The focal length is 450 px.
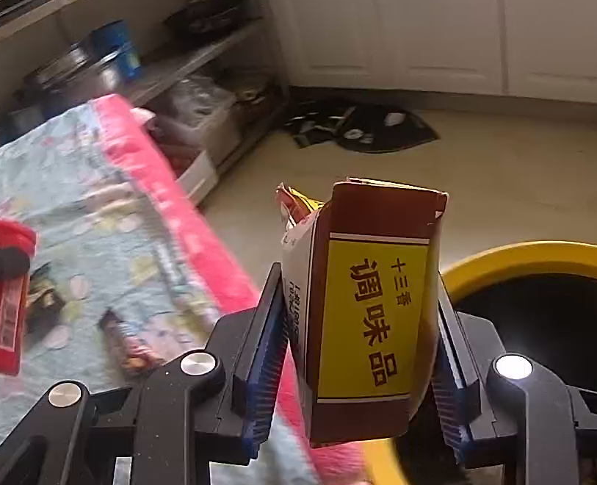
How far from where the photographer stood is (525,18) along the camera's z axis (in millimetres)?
1080

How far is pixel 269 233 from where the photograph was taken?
1268 millimetres

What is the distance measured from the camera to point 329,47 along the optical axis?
4.976 feet

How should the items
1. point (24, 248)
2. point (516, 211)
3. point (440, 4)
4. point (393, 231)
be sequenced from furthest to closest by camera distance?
point (440, 4), point (516, 211), point (24, 248), point (393, 231)

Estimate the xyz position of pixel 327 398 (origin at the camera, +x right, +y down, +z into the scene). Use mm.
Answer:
(5, 33, 92)

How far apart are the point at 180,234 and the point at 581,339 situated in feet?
1.254

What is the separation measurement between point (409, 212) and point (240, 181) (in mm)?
1442

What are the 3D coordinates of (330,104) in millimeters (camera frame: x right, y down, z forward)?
(120, -527, 1670)

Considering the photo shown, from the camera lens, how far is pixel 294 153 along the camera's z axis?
1.549 metres

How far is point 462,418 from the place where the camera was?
70 mm

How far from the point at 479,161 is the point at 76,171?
1114 mm

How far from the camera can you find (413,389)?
0.093 meters

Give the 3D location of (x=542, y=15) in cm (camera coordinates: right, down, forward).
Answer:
(70.2, -64.2, 104.3)

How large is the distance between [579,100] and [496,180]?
0.411 m

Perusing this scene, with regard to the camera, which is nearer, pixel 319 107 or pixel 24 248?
pixel 24 248

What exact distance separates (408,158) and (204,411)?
137.1 centimetres

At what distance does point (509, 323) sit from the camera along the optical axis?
1.215ft

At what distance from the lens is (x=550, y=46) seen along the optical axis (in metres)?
1.097

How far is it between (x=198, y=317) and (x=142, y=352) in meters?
0.049

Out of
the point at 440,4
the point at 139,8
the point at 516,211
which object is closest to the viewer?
the point at 516,211

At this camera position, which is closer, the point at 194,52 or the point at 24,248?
the point at 24,248

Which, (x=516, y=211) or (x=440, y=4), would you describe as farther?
(x=440, y=4)

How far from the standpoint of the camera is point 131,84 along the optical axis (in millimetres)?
1248
